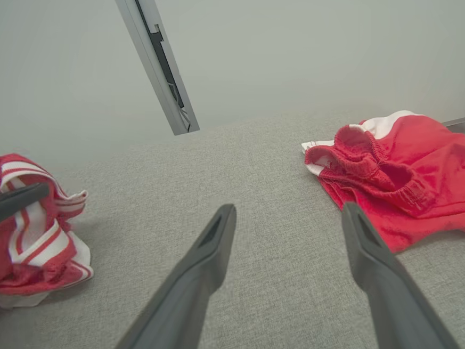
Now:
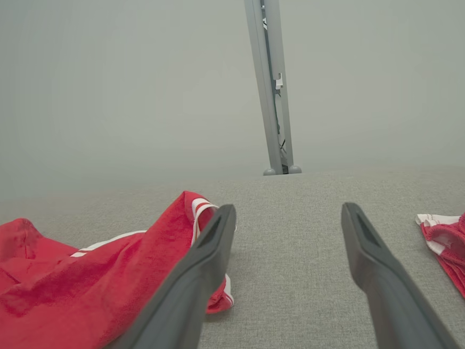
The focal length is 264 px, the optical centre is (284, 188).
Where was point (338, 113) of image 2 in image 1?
[235, 65]
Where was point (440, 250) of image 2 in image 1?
[319, 171]
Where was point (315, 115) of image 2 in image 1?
[210, 69]
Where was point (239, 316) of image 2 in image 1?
[100, 285]
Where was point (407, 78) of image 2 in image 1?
[297, 19]
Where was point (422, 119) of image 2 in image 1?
[320, 62]
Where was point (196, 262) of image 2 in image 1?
on the gripper
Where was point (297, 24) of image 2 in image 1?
out of view
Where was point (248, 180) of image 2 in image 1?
[131, 146]
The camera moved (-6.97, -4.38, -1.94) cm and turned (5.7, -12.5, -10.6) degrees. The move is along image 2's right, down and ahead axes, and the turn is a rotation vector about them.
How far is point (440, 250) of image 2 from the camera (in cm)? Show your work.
Same point in image 1: (319, 171)
Lens distortion: small
With the camera's turn undone = (319, 171) rotated by (-5.7, 12.5, 10.6) degrees = (380, 210)
Disparity in x = 380 − 440 = -60 px
Pixels from centre = 380 − 284 = 96 px
Depth = (focal length × move right − pixels from centre × move ahead) / disparity = (264 × (-6.97) − 96 × (-1.94)) / (-60) = (-1840.08 − (-186.24)) / (-60) = -1653.84 / (-60) = 27.6 cm
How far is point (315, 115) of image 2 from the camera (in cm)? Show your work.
Same point in image 1: (210, 69)
Lens distortion: small
With the camera's turn undone = (210, 69) rotated by (-5.7, 12.5, 10.6) degrees = (290, 96)
Disparity in x = 290 − 315 = -25 px
Pixels from centre = 290 − 284 = 6 px
Depth = (focal length × move right − pixels from centre × move ahead) / disparity = (264 × (-6.97) − 6 × (-1.94)) / (-25) = (-1840.08 − (-11.64)) / (-25) = -1828.44 / (-25) = 73.1 cm
